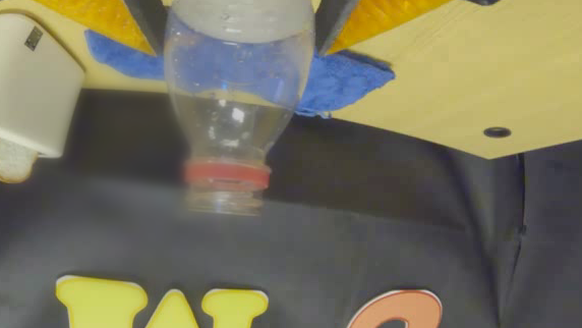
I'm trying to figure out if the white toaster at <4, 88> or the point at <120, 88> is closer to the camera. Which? Of the white toaster at <4, 88> and the point at <120, 88>, nearest the camera position is the white toaster at <4, 88>.
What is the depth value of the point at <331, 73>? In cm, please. The camera depth at the point at <331, 73> is 35.9 centimetres.
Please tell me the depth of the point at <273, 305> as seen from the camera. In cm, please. In this image, the depth of the point at <273, 305> is roughly 54.4 centimetres.
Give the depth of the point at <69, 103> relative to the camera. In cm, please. The depth of the point at <69, 103> is 40.2 centimetres.
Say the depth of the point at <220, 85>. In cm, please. The point at <220, 85> appears at a camera distance of 10.9 centimetres.
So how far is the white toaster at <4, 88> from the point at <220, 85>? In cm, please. The distance from the white toaster at <4, 88> to the point at <220, 85> is 31.3 centimetres.
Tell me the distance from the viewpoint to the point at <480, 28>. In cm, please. In camera coordinates, the point at <480, 28> has a depth of 26.8 centimetres.
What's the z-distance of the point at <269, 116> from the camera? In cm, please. The camera is separated from the point at <269, 116> by 11.8 centimetres.
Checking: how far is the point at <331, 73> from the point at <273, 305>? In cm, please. Measured in 3D, the distance from the point at <331, 73> to the point at <273, 305> is 44.8 centimetres.
